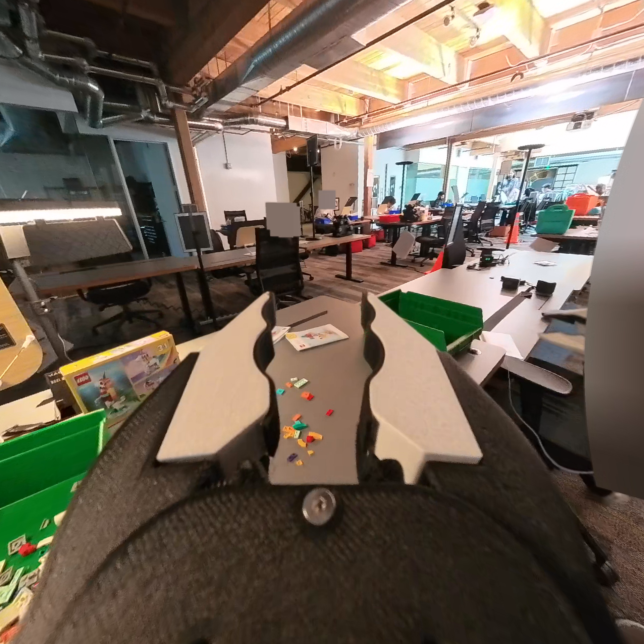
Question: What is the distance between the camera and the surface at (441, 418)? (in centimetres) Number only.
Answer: 7.1

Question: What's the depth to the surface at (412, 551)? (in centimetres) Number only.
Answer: 4.5

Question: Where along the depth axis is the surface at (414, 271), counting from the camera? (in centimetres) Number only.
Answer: 471.2

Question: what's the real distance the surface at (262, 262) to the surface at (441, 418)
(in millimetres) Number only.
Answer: 2563

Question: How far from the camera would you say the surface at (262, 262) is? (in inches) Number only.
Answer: 98.4

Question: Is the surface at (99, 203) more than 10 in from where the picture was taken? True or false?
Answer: true

